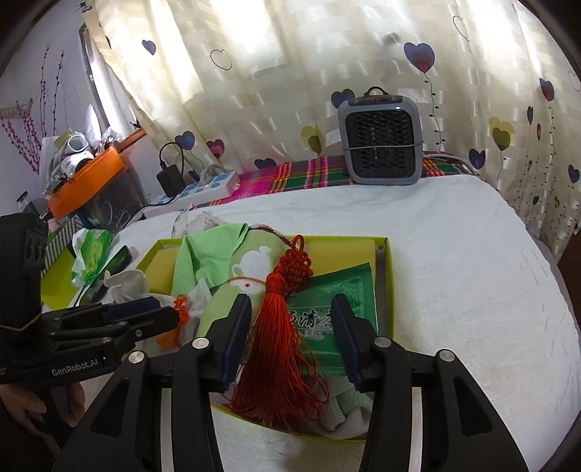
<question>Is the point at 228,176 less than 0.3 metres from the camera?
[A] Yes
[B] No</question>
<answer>B</answer>
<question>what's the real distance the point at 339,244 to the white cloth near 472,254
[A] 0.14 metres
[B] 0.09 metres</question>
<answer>A</answer>
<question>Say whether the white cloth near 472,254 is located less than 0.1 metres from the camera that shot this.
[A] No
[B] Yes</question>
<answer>A</answer>
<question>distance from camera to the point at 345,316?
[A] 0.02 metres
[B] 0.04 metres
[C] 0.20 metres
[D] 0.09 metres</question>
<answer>D</answer>
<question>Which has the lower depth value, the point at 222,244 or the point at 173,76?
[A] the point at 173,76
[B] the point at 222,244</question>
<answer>B</answer>
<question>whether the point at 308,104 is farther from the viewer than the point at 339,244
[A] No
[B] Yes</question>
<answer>B</answer>
